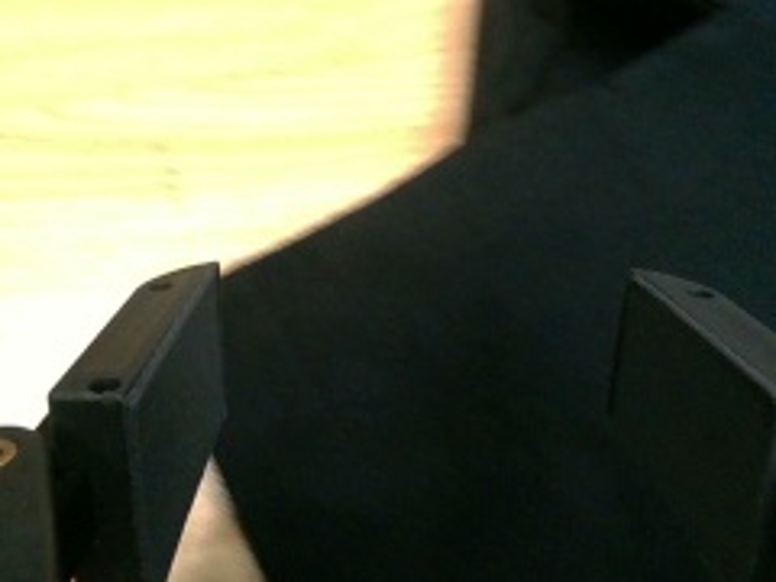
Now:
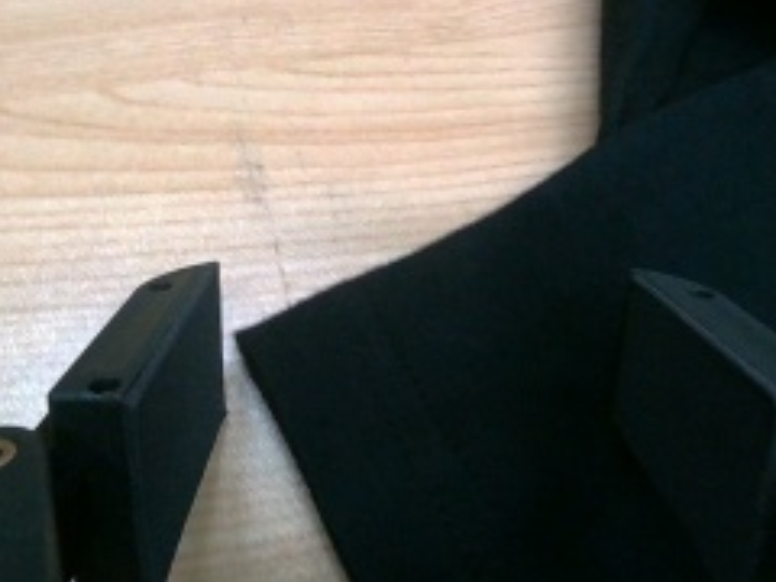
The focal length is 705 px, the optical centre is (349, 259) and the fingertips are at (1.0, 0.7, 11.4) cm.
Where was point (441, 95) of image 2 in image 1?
[339, 109]
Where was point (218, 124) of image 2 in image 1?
[143, 136]
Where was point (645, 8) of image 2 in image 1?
[507, 34]
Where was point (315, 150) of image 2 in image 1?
[227, 158]
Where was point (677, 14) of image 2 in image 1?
[537, 39]
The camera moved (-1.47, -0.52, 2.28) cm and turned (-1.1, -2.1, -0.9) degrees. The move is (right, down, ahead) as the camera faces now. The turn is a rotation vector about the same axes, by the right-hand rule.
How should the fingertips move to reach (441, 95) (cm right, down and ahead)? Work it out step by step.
Same point in image 1: (339, 109)
Lens distortion: small
With the camera's turn undone = (339, 109) rotated by (1.1, 2.1, 0.9) degrees = (367, 95)
Shift in x = 367 - 441 = -74 px
Pixels from centre = 367 - 349 = 18 px
Depth = (focal length × move right - pixels from centre × move ahead) / shift = (705 × (-1.47) - 18 × 2.28) / (-74) = (-1036.35 - 41.04) / (-74) = -1077.39 / (-74) = 14.6 cm
Right of the camera = (x - centre x) × depth / focal length = (441 - 349) × 14.6 / 705 = 1.9 cm
Down from the camera = (y - centre y) × depth / focal length = (95 - 259) × 14.6 / 705 = -3.4 cm
Offset = (right, down, depth) - fingertips = (1.9, -3.4, 14.6) - (1.0, 0.7, 11.4) = (0.9, -4.1, 3.2) cm
Between the fingers? no
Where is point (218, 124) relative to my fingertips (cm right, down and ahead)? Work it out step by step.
Same point in image 1: (143, 136)
Lens distortion: small
With the camera's turn undone = (143, 136) rotated by (1.1, 2.1, 0.9) degrees = (172, 120)
Shift in x = 172 - 218 = -46 px
Pixels from centre = 172 - 349 = -177 px
Depth = (focal length × move right - pixels from centre × move ahead) / shift = (705 × (-1.47) - (-177) × 2.28) / (-46) = (-1036.35 - (-403.56)) / (-46) = -632.79 / (-46) = 13.8 cm
Right of the camera = (x - centre x) × depth / focal length = (218 - 349) × 13.8 / 705 = -2.6 cm
Down from the camera = (y - centre y) × depth / focal length = (124 - 259) × 13.8 / 705 = -2.6 cm
Offset = (right, down, depth) - fingertips = (-2.6, -2.6, 13.8) - (1.0, 0.7, 11.4) = (-3.6, -3.3, 2.4) cm
Between the fingers? no
